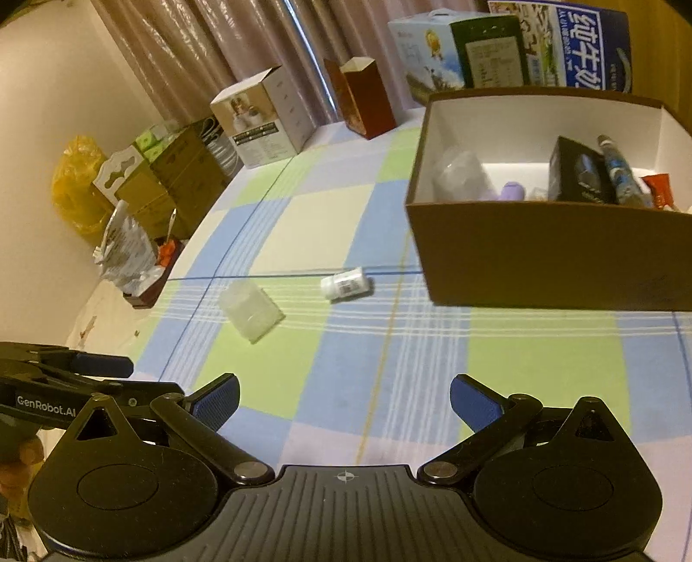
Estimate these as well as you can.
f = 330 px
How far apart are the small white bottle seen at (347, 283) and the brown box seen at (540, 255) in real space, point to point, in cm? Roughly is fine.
~19 centimeters
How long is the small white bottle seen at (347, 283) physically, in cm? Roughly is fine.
~5 centimeters
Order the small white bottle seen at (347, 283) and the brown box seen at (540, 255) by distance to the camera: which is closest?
the brown box
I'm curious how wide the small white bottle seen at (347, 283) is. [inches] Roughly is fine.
~1 inch
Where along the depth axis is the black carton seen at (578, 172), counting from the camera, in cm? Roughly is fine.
~25 centimeters
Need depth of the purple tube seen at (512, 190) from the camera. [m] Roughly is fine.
~0.31 meters
